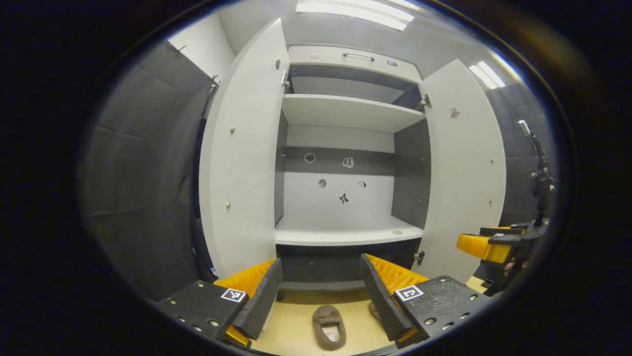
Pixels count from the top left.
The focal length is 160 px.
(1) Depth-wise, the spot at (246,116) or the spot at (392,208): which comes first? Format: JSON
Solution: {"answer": "spot at (246,116)"}
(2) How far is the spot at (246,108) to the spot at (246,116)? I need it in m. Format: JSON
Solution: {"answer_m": 0.016}
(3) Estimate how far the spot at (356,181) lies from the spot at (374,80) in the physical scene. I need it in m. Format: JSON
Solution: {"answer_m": 0.496}
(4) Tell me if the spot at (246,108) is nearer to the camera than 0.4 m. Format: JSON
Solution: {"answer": true}
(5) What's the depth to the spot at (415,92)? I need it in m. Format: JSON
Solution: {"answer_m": 0.454}
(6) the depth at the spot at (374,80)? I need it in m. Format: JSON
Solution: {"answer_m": 0.491}
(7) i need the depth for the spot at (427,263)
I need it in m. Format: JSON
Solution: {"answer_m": 0.339}
